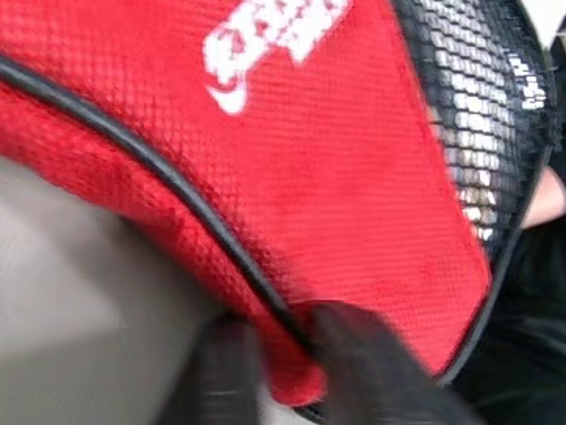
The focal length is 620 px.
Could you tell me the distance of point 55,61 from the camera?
0.069 metres

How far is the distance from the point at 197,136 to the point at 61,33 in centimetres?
2.3

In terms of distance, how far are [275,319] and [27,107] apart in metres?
0.047

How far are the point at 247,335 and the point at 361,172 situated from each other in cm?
4.5

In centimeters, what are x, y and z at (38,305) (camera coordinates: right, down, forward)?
(-3.5, 1.3, 8.5)

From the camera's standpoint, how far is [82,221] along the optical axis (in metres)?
0.094

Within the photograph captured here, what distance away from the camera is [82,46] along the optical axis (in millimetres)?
73

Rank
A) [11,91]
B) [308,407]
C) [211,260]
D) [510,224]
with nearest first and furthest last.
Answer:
[11,91] < [211,260] < [308,407] < [510,224]

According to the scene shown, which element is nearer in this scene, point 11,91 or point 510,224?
point 11,91

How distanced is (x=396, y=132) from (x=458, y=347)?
48 mm

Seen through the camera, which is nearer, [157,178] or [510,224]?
[157,178]

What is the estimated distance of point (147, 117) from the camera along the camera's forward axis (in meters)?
0.077

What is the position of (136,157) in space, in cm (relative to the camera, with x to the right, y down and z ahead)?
(-1.8, -0.7, 7.5)

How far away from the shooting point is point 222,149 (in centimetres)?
9.1

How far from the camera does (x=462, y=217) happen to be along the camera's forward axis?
0.138 metres

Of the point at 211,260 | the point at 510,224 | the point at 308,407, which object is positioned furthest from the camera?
the point at 510,224

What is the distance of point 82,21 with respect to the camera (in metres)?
0.074

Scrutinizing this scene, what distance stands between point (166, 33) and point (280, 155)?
2.8 cm

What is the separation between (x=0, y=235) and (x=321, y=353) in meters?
0.049

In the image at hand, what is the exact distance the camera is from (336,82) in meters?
0.116

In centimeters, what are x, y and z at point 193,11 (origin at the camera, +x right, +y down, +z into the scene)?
(-1.3, -3.0, 9.2)

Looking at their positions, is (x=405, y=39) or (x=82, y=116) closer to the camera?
(x=82, y=116)

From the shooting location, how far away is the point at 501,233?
0.501 feet
